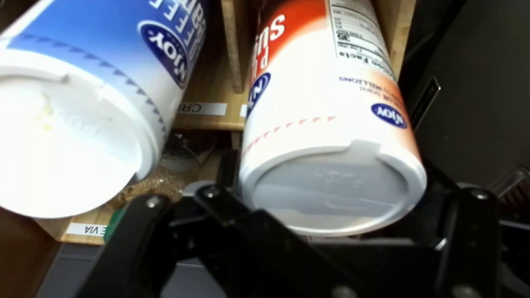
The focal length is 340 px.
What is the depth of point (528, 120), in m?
0.170
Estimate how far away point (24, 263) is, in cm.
32.4
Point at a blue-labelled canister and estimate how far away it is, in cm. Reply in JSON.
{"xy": [95, 88], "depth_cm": 11.7}
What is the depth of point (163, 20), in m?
0.154
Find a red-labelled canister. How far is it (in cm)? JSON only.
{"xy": [331, 97], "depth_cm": 12.6}
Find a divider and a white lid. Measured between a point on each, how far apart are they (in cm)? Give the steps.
Divider: pixel (232, 32), depth ≈ 21.2 cm
White lid: pixel (331, 185), depth ≈ 13.1 cm
Offset in the image plane ≈ 9.3 cm
Depth offset = 21.2 - 13.1 = 8.1 cm
Straight-line distance = sqrt(offset in the image plane^2 + depth offset^2) = sqrt(9.3^2 + 8.1^2) = 12.3 cm
